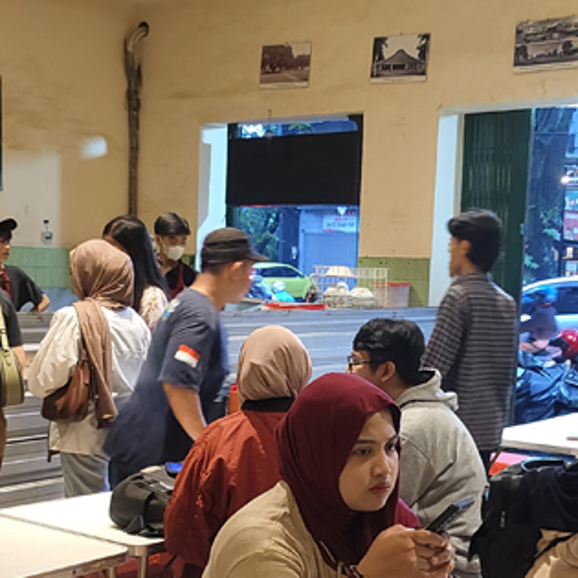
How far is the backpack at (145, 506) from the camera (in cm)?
322.9
